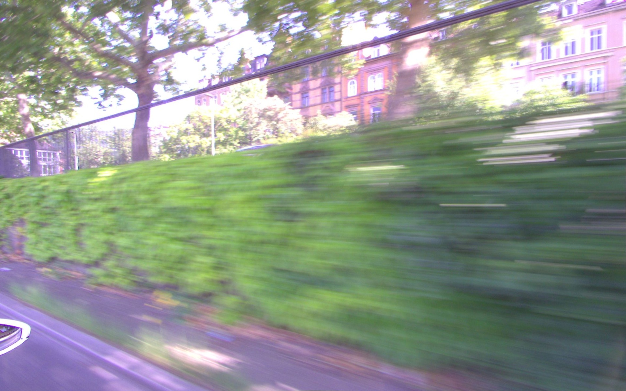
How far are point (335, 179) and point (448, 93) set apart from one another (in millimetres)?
1126

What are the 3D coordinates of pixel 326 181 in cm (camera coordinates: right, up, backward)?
(13, 18, -307)

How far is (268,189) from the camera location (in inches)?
132

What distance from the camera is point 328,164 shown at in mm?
2997

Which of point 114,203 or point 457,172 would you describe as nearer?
point 457,172

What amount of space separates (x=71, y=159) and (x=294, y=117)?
221 inches

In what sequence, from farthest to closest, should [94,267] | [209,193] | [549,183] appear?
1. [94,267]
2. [209,193]
3. [549,183]

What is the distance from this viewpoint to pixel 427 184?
7.38 ft

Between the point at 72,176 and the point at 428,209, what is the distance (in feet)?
20.1

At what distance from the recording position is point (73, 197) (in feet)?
19.3

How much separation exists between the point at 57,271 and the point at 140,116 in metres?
3.22

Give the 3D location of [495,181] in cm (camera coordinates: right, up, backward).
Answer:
(115, 12, -203)

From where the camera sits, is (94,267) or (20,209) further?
(20,209)

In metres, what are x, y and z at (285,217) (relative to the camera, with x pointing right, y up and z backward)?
(-0.28, -0.15, -3.17)

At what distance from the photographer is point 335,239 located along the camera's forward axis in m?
2.81

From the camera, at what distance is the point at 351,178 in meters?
2.80

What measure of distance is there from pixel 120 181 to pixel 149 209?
1.01 m

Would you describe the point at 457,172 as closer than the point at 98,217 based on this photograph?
Yes

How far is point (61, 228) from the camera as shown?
6.23m

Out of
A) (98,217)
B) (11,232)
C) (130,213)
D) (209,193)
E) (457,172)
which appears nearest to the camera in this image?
(457,172)

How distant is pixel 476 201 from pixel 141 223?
14.2 ft

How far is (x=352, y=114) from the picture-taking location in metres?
3.10

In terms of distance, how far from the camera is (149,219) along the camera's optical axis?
4.46 meters
